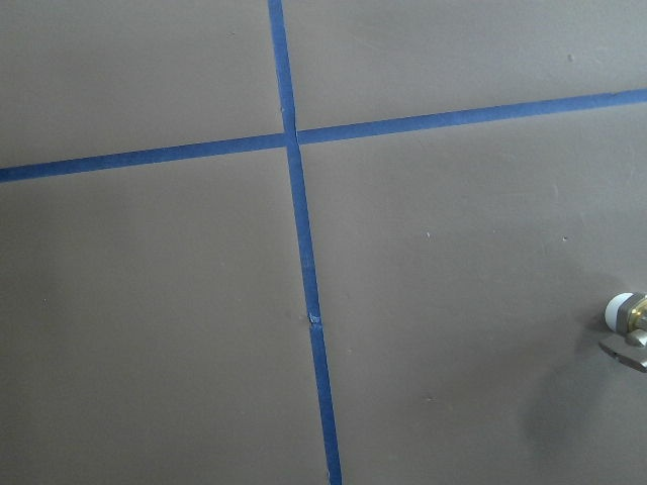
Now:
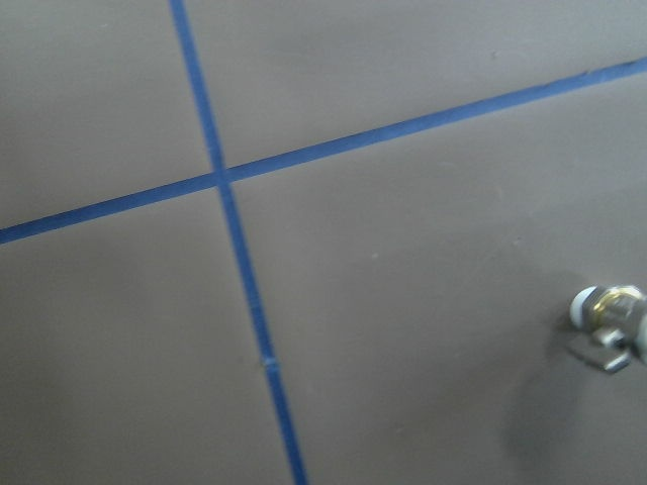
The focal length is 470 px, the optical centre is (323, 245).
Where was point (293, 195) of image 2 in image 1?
[359, 165]
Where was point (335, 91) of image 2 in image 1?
[413, 70]
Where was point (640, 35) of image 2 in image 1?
out of view
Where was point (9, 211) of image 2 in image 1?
[84, 143]
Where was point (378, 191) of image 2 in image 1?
[440, 173]
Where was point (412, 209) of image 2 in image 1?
[470, 194]
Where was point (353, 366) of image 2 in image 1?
[392, 335]
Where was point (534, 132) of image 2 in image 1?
[596, 137]
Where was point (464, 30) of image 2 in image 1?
[545, 29]
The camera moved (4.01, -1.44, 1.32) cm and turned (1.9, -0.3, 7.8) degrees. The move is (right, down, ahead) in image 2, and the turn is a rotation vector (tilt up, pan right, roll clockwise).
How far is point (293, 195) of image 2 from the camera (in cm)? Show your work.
In image 1: (359, 165)
Lens distortion: small
Without the rotation = (359, 165) rotated by (-1.9, 0.3, -7.8) degrees = (351, 177)
Shift in x = 351 − 293 = 58 px
Pixels from centre = 351 − 323 = 28 px
Depth = (focal length × move right − pixels from centre × move ahead) / shift = (470 × 4.01 − 28 × 1.32) / 58 = (1884.7 − 36.96) / 58 = 1847.74 / 58 = 31.9 cm
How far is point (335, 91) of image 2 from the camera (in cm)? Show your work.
In image 1: (413, 70)
Lens distortion: small
Without the rotation = (413, 70) rotated by (-1.9, 0.3, -7.8) degrees = (391, 77)
Shift in x = 391 − 335 = 56 px
Pixels from centre = 391 − 323 = 68 px
Depth = (focal length × move right − pixels from centre × move ahead) / shift = (470 × 4.01 − 68 × 1.32) / 56 = (1884.7 − 89.76) / 56 = 1794.94 / 56 = 32.1 cm
